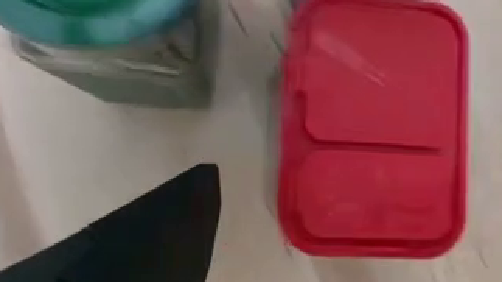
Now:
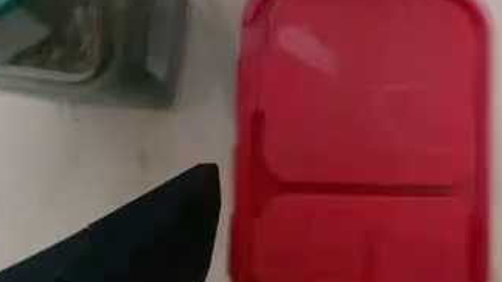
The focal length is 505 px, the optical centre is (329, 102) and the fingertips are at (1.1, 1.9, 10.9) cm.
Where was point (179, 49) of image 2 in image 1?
[217, 60]
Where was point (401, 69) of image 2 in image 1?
[405, 63]
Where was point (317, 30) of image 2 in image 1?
[344, 35]
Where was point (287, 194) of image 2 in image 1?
[321, 150]
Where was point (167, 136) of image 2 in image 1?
[201, 130]
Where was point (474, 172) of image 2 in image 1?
[456, 139]
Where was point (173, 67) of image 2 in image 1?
[214, 74]
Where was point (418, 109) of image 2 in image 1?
[417, 91]
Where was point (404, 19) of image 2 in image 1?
[407, 29]
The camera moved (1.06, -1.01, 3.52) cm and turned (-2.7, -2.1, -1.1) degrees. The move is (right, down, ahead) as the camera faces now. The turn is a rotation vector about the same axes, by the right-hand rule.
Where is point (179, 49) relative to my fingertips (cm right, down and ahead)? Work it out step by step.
Match in image 1: (217, 60)
Lens distortion: small
Without the rotation = (217, 60) rotated by (2.7, 2.1, 1.1) degrees = (237, 34)
Parallax in x = 237 − 179 = 58 px
Pixels from centre = 237 − 329 = -92 px
Depth = (focal length × move right − pixels from centre × move ahead) ÷ parallax = (505 × 1.06 − (-92) × 3.52) ÷ 58 = (535.3 − (-323.84)) ÷ 58 = 859.14 ÷ 58 = 14.8 cm
Right of the camera = (x − centre x) × depth ÷ focal length = (179 − 329) × 14.8 ÷ 505 = -4.4 cm
Down from the camera = (y − centre y) × depth ÷ focal length = (49 − 102) × 14.8 ÷ 505 = -1.6 cm
From the fingertips = (right, down, depth) − fingertips = (-4.4, -1.6, 14.8) − (1.1, 1.9, 10.9) = (-5.5, -3.5, 3.9) cm
Between the fingers? no
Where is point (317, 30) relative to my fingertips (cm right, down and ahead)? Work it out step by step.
Match in image 1: (344, 35)
Lens distortion: small
Without the rotation = (344, 35) rotated by (2.7, 2.1, 1.1) degrees = (364, 11)
Parallax in x = 364 − 317 = 47 px
Pixels from centre = 364 − 329 = 35 px
Depth = (focal length × move right − pixels from centre × move ahead) ÷ parallax = (505 × 1.06 − 35 × 3.52) ÷ 47 = (535.3 − 123.2) ÷ 47 = 412.1 ÷ 47 = 8.8 cm
Right of the camera = (x − centre x) × depth ÷ focal length = (317 − 329) × 8.8 ÷ 505 = -0.2 cm
Down from the camera = (y − centre y) × depth ÷ focal length = (30 − 102) × 8.8 ÷ 505 = -1.3 cm
From the fingertips = (right, down, depth) − fingertips = (-0.2, -1.3, 8.8) − (1.1, 1.9, 10.9) = (-1.3, -3.2, -2.1) cm
Between the fingers? no
